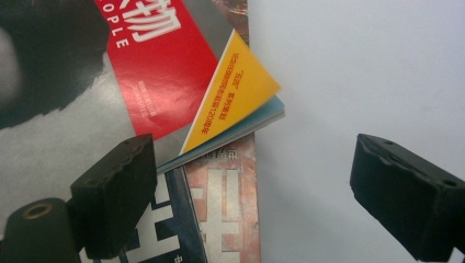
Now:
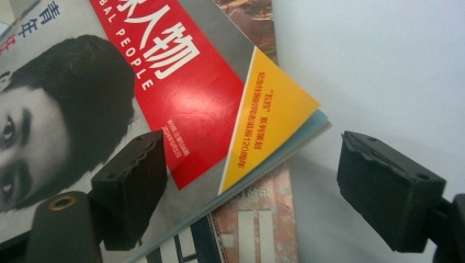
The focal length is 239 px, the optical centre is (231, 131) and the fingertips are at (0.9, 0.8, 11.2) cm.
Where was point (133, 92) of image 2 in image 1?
[105, 47]
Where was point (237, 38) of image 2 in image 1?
[218, 20]
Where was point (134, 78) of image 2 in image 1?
[108, 34]
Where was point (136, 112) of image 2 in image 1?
[106, 67]
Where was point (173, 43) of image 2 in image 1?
[156, 12]
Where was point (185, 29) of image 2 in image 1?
[171, 2]
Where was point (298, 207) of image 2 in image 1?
[260, 168]
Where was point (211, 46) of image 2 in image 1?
[192, 22]
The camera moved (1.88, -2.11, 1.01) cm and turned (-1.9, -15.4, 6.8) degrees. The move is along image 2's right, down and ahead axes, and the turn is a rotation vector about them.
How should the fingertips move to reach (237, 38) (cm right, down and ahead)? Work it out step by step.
In image 1: (218, 20)
Lens distortion: small
Corrected for the turn = (218, 20) rotated by (1.9, 15.4, -6.8) degrees = (269, 7)
Disparity in x = 269 - 237 = 32 px
Pixels from centre = 269 - 231 = 38 px
Depth = (focal length * move right - pixels from centre * move ahead) / disparity = (239 * 1.88 - 38 * 1.01) / 32 = (449.32 - 38.38) / 32 = 410.94 / 32 = 12.8 cm
Right of the camera = (x - centre x) * depth / focal length = (237 - 231) * 12.8 / 239 = 0.3 cm
Down from the camera = (y - centre y) * depth / focal length = (38 - 131) * 12.8 / 239 = -5.0 cm
Offset = (right, down, depth) - fingertips = (0.3, -5.0, 12.8) - (0.9, 0.8, 11.2) = (-0.6, -5.8, 1.6) cm
Would closing now pinch that exact spot? no
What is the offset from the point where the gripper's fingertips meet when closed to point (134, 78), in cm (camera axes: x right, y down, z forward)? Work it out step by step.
In image 1: (108, 34)
Lens distortion: small
Corrected for the turn = (108, 34) rotated by (1.9, 15.4, -6.8) degrees = (170, 45)
Disparity in x = 170 - 134 = 36 px
Pixels from centre = 170 - 231 = -61 px
Depth = (focal length * move right - pixels from centre * move ahead) / disparity = (239 * 1.88 - (-61) * 1.01) / 36 = (449.32 - (-61.61)) / 36 = 510.93 / 36 = 14.2 cm
Right of the camera = (x - centre x) * depth / focal length = (134 - 231) * 14.2 / 239 = -5.8 cm
Down from the camera = (y - centre y) * depth / focal length = (78 - 131) * 14.2 / 239 = -3.1 cm
Offset = (right, down, depth) - fingertips = (-5.8, -3.1, 14.2) - (0.9, 0.8, 11.2) = (-6.7, -3.9, 3.0) cm
Would closing now pinch that exact spot? no
